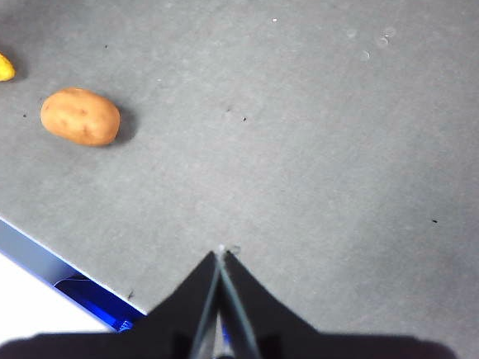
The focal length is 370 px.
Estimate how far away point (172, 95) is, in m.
0.479
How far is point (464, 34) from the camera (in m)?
0.498
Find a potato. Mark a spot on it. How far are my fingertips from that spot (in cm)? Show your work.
Where the fingertips would meet: pixel (220, 259), depth ≈ 13.4 cm
Potato: pixel (78, 115), depth ≈ 41.1 cm
Forward = object depth - fingertip depth = 41.1 - 13.4 = 27.7 cm
Right of the fingertips ≈ -15.8 cm
Down from the fingertips ≈ -10.6 cm
Total distance = √(forward² + right² + down²) = √(27.7² + (-15.8)² + (-10.6)²) = 33.6 cm
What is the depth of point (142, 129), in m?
0.464
